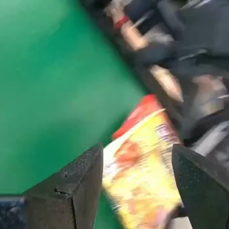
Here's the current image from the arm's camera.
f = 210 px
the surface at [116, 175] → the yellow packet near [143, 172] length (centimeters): 3.3
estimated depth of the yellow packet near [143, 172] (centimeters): 23.4
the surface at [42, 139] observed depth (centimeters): 22.4
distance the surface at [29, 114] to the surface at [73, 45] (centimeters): 16.1
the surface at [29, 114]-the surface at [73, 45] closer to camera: surface at [29, 114]
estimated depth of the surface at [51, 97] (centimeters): 26.0
